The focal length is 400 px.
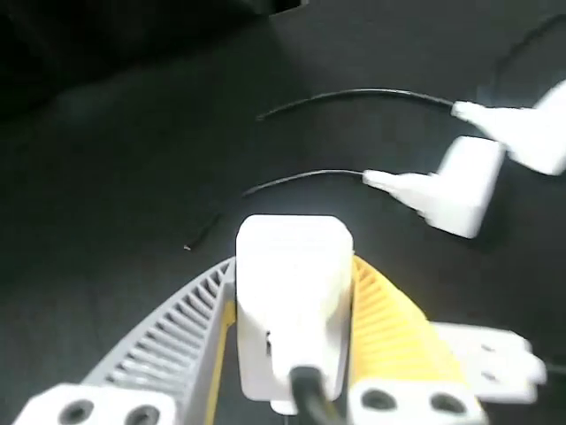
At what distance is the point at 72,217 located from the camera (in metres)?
0.26

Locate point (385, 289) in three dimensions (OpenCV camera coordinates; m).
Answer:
(0.031, 0.022, 0.111)

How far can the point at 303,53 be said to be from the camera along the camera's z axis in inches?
10.58

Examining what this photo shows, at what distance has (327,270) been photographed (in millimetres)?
110

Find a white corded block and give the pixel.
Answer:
(294, 305)

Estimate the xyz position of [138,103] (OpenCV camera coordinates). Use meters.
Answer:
(-0.093, -0.072, 0.280)

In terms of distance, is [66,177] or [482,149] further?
[66,177]

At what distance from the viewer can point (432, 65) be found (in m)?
0.25

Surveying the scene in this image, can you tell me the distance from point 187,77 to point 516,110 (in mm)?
203

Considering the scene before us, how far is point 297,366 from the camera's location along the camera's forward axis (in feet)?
0.30

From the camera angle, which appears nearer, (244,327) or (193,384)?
(193,384)

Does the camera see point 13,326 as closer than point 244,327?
No

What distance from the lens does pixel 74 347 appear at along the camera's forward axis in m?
0.23

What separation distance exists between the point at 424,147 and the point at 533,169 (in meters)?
0.06

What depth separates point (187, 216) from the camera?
246mm

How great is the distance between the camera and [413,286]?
211mm

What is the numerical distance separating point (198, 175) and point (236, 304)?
151 millimetres

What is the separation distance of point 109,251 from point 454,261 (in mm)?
199
